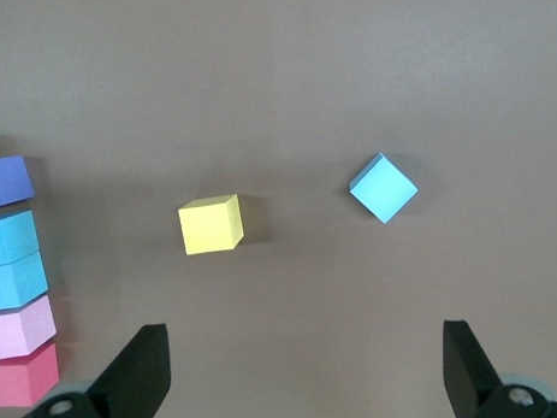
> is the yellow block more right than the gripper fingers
No
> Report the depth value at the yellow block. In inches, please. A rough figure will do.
23 inches
